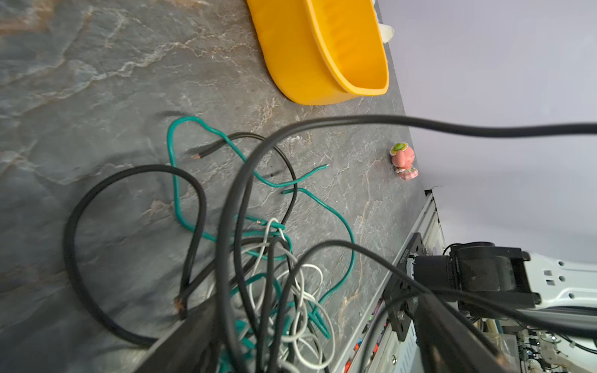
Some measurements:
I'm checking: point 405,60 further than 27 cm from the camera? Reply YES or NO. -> YES
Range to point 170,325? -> It's about 13.9 cm away.
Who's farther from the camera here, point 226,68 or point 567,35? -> I think point 567,35.
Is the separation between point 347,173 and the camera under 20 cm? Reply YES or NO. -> NO
